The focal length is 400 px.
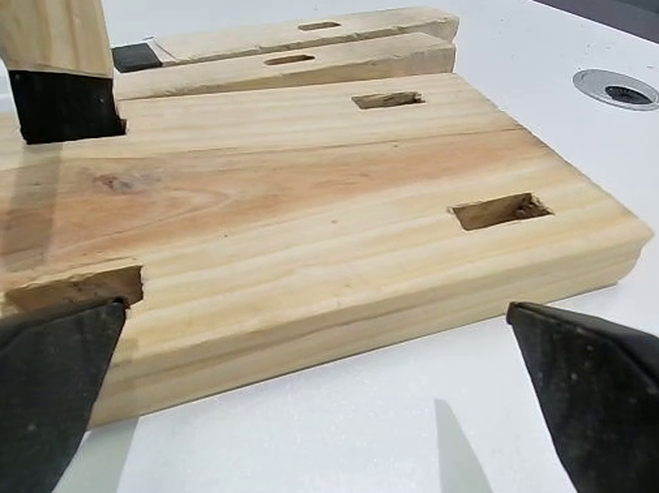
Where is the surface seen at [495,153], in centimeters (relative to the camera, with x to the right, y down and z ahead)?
(6.9, -3.9, 17.2)

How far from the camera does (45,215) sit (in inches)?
5.13

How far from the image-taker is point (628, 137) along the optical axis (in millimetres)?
243

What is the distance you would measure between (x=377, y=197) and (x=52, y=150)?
127 mm

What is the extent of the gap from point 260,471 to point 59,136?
14.8 cm

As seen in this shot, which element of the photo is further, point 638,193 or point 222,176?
point 638,193

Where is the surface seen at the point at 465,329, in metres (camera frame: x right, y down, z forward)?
(0.047, 0.029, 0.137)

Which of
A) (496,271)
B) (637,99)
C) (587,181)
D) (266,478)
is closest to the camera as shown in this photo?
(266,478)

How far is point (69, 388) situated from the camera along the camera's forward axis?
7.3 centimetres

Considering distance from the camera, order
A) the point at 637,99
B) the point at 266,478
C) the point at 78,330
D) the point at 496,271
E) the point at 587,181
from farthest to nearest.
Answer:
the point at 637,99 → the point at 587,181 → the point at 496,271 → the point at 266,478 → the point at 78,330

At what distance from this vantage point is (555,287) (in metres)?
0.143

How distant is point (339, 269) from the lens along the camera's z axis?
0.403 feet

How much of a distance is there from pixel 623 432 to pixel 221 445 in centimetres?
9.2

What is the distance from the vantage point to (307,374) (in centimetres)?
12.1

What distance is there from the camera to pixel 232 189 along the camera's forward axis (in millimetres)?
146

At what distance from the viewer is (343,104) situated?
19.4cm

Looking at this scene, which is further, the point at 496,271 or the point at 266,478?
the point at 496,271

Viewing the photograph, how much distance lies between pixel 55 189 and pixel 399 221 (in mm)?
121

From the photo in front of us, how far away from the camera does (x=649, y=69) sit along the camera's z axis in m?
0.319

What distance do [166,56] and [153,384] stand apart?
192 mm

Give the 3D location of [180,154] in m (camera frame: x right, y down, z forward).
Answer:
(-0.059, -0.036, 0.159)

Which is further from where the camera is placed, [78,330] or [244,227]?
[244,227]
